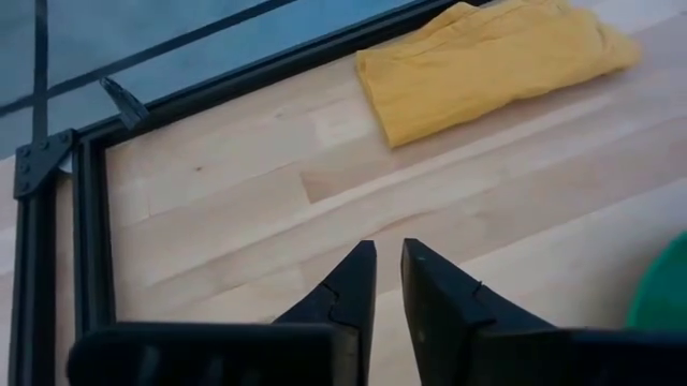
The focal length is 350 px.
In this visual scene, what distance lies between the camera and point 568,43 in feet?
1.033

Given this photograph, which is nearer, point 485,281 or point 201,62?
point 485,281

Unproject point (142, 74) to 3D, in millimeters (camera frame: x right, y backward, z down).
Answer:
(-956, -1611, -573)

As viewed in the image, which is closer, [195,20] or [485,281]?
[485,281]

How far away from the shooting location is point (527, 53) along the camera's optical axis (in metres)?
0.322

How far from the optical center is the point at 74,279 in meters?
0.295

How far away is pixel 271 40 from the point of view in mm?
1571

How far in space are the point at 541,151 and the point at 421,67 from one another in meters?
0.135

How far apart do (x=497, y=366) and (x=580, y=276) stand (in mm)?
269

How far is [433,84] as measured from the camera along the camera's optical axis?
0.323m

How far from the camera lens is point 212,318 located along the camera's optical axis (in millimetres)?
287

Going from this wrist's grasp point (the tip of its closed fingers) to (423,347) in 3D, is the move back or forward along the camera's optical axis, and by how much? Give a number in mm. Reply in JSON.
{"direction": "back", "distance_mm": 34}

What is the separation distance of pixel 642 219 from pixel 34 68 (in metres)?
2.459

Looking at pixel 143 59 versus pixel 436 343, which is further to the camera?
pixel 143 59

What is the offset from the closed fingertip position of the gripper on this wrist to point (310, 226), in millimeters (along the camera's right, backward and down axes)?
(-42, -196, 7)

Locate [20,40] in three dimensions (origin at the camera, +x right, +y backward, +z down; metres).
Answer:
(-1.758, -1.863, -0.846)

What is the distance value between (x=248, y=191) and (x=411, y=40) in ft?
0.735

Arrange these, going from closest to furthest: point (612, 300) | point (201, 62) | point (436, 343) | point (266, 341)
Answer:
point (266, 341) → point (436, 343) → point (612, 300) → point (201, 62)

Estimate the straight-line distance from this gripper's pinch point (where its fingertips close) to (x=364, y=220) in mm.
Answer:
191

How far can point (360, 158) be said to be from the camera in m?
0.324

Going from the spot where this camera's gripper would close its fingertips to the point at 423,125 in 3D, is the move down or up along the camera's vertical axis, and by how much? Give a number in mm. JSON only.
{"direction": "up", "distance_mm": 82}

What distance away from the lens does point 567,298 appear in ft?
0.841

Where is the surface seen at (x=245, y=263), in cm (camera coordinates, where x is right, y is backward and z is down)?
(-8.8, -30.1, 5.8)

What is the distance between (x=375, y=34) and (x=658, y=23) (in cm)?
27.7

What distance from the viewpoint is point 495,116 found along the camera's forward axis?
32.1 cm

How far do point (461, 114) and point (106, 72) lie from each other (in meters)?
1.927

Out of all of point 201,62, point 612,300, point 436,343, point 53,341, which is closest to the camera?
point 436,343
